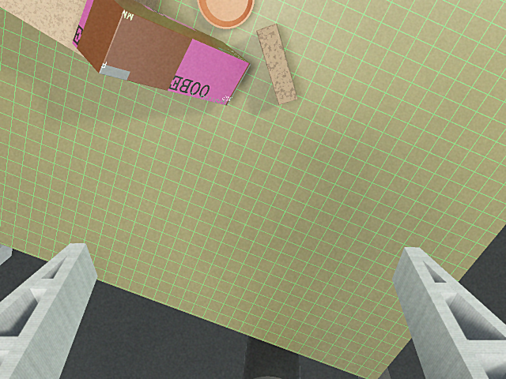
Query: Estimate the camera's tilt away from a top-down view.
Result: about 25 deg
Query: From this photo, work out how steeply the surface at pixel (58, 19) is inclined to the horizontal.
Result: about 0 deg
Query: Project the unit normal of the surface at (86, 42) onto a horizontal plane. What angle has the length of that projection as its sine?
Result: about 37 deg
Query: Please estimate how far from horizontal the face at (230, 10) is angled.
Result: about 0 deg
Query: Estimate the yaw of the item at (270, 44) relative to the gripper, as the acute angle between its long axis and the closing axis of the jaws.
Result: about 70 deg
